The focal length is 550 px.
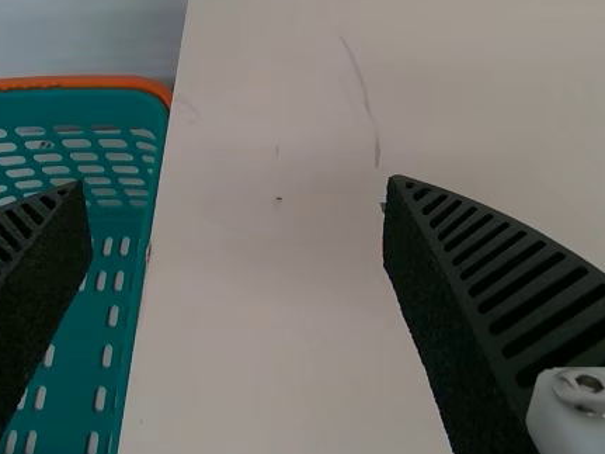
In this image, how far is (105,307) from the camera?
20.28 inches

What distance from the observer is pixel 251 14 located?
1.196ft

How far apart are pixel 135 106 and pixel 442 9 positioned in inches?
9.29

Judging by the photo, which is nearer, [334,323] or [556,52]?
[334,323]

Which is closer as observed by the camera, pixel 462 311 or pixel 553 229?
pixel 462 311

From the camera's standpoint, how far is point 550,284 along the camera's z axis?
0.09 meters

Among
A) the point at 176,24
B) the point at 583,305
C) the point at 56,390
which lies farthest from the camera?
the point at 176,24

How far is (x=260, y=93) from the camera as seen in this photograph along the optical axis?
0.34 metres

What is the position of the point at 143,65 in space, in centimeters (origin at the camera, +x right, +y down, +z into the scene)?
(-17.5, -17.8, 58.2)

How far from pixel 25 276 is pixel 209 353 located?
18.2cm

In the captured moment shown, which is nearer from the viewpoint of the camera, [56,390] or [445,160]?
[445,160]

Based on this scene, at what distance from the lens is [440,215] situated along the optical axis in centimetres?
11.3

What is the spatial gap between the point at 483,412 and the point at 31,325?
82 millimetres

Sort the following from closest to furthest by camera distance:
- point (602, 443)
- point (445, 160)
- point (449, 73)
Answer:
point (602, 443)
point (445, 160)
point (449, 73)

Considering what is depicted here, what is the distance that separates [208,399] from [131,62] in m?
0.43

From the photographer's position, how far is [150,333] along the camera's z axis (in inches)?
10.94

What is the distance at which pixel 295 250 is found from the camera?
29.4cm

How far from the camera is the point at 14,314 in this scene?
97mm

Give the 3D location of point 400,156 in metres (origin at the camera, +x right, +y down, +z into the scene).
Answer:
(0.056, -0.041, 0.315)

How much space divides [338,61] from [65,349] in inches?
14.18

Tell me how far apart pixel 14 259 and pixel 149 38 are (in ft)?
1.65

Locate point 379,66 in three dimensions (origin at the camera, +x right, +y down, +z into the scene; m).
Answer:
(0.049, -0.101, 0.342)

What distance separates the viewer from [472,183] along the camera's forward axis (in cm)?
30.7
